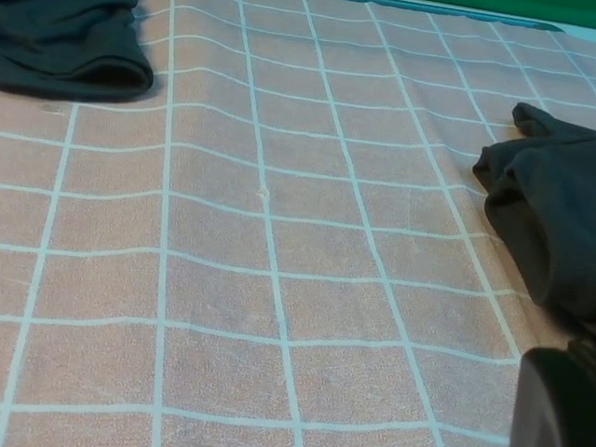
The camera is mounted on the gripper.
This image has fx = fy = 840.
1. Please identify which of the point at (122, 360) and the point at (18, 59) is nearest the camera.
the point at (122, 360)
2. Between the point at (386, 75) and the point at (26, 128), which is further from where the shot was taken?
the point at (386, 75)
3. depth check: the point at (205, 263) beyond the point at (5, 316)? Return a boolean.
true
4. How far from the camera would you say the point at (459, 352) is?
0.333 m
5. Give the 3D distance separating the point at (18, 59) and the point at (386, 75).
0.219 m
